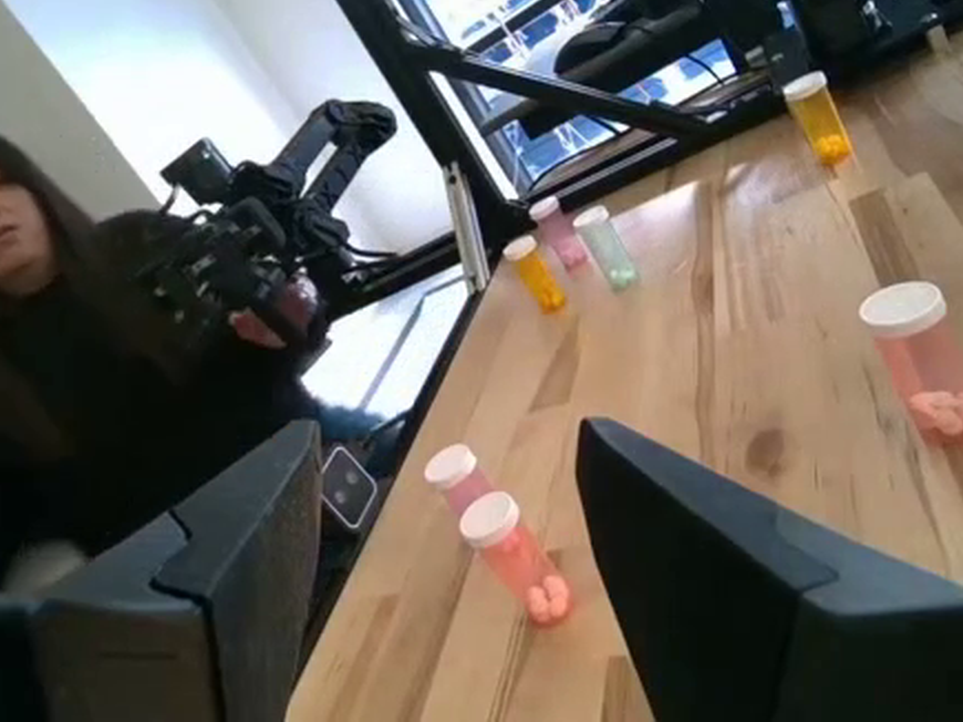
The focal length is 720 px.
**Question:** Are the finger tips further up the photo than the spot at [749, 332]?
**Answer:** Nope

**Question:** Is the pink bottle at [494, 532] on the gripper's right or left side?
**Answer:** Right

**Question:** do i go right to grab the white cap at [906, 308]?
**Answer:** Yep

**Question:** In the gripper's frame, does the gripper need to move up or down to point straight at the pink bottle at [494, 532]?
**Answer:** Down

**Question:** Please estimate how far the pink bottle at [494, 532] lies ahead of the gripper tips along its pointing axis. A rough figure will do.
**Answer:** About 6 inches

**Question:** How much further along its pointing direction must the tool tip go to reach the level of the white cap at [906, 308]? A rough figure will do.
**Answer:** About 6 inches

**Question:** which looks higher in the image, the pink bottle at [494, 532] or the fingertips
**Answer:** The fingertips

